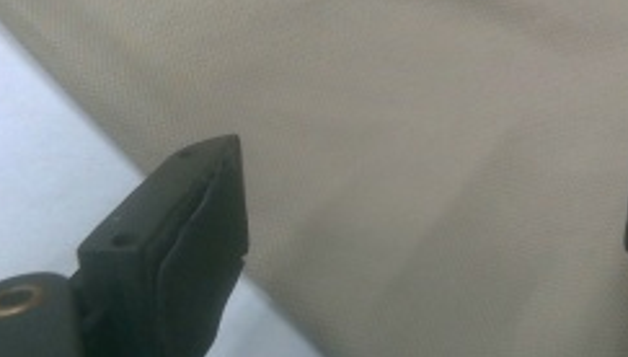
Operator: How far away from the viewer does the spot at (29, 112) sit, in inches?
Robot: 6.1 in
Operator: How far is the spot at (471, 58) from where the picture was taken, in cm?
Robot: 15.0 cm
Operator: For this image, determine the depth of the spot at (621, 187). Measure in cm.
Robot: 13.0 cm
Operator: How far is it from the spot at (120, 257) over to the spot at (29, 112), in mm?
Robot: 106 mm
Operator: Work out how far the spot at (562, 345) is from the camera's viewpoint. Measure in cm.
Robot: 11.7 cm
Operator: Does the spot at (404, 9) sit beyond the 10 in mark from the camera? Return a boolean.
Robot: false
